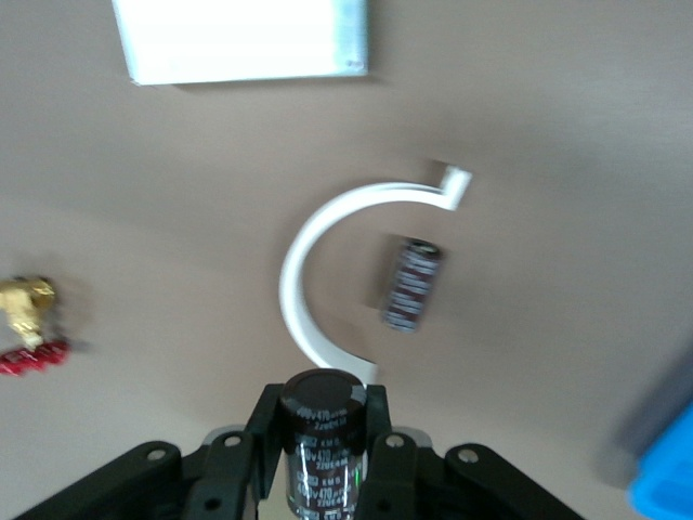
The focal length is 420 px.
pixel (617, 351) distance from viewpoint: 32.9 centimetres
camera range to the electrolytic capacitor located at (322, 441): 13.3 centimetres
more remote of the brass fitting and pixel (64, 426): Pixel (64, 426)
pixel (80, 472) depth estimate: 44.4 centimetres
